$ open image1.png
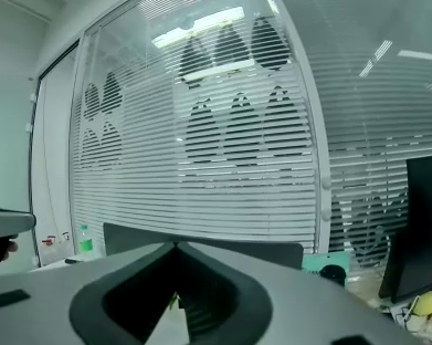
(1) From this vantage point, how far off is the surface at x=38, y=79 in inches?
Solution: 37.3 inches
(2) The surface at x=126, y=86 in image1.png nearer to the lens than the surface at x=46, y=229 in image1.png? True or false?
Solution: true
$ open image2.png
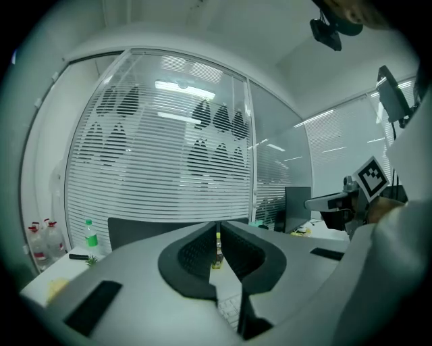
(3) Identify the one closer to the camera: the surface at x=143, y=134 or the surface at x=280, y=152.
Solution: the surface at x=143, y=134
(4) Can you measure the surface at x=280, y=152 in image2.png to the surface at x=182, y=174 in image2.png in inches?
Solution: 36.0 inches
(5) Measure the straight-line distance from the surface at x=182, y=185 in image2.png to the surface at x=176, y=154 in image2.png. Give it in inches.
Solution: 7.4 inches
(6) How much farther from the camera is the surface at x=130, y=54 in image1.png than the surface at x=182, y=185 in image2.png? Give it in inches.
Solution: 5.1 inches
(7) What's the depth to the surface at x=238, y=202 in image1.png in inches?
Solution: 22.6 inches
